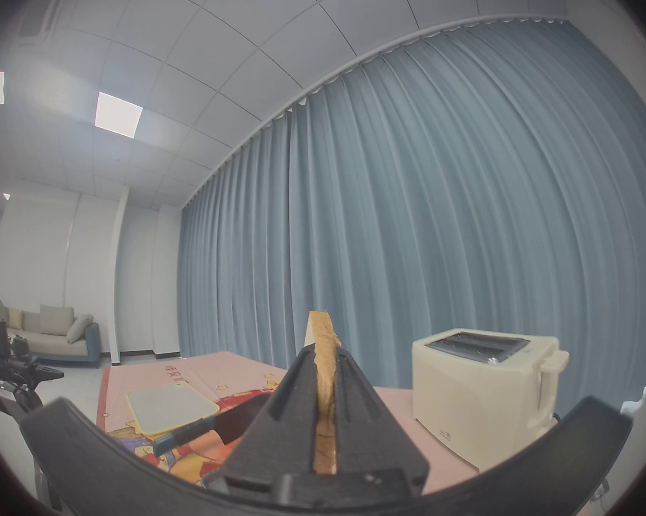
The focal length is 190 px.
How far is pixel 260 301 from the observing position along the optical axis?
1.47m

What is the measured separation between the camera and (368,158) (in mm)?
1044

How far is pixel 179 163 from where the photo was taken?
2.14 meters

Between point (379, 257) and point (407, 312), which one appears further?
point (379, 257)

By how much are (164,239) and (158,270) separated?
594 mm

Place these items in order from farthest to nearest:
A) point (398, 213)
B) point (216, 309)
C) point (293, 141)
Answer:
point (216, 309)
point (293, 141)
point (398, 213)

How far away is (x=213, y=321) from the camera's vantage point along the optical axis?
194.8cm

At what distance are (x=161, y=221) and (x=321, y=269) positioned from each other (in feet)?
11.95

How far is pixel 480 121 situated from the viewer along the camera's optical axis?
0.67 m

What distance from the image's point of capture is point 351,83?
1.20m

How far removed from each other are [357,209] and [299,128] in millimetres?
1020

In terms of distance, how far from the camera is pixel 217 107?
1480 mm

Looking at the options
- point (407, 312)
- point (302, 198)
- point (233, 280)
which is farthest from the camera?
point (233, 280)

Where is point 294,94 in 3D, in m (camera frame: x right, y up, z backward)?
(-0.297, 1.611, -1.503)

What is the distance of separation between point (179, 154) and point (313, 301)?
101.82 inches

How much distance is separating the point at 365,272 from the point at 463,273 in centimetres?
47.6

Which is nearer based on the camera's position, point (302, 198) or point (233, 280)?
point (302, 198)

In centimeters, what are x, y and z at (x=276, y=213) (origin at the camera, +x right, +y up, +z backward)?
(-37.3, 34.8, -147.0)

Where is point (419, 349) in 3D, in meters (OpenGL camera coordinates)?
(0.161, -0.156, -0.284)

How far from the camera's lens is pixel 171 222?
3.11 metres

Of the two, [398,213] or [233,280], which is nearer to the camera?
[398,213]

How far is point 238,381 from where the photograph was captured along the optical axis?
0.52 metres

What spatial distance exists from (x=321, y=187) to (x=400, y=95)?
82.6cm
